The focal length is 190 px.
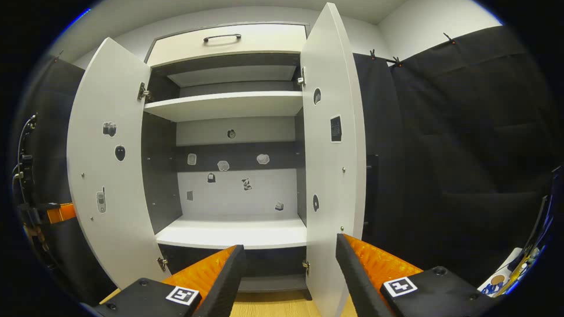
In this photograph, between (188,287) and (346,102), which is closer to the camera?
(188,287)

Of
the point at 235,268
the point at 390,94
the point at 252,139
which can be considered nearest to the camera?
the point at 235,268

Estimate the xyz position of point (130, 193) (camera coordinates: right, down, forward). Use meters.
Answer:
(-0.394, 0.097, 0.357)

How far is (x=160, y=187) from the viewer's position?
20.05 inches

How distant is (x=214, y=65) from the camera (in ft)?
1.535

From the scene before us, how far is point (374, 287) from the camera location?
0.064 meters

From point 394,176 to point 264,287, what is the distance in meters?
0.865

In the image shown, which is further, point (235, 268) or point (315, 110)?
point (315, 110)

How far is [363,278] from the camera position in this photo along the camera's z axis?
76 millimetres

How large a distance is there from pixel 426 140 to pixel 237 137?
0.926 metres

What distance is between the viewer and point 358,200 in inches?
7.65

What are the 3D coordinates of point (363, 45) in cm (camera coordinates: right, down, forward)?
(64.0, -102.6, 112.7)

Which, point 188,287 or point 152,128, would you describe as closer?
point 188,287

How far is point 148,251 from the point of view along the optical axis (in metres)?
0.362

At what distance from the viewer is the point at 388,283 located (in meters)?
0.060

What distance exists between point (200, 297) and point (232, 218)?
632 mm

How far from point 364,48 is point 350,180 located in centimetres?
148.2

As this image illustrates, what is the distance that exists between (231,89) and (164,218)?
572mm

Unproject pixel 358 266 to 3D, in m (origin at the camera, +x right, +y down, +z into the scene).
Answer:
(0.046, 0.074, 0.089)

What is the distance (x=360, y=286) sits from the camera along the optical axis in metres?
0.070

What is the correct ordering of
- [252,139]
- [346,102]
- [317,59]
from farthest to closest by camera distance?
[252,139] → [317,59] → [346,102]

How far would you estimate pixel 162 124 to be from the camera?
0.531 metres

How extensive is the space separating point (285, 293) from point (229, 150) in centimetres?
64.1
